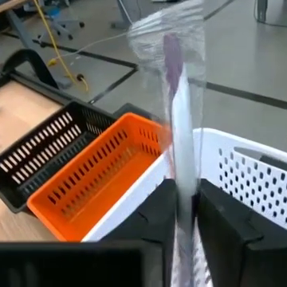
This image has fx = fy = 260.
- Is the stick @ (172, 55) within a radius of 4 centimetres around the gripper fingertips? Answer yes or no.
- no
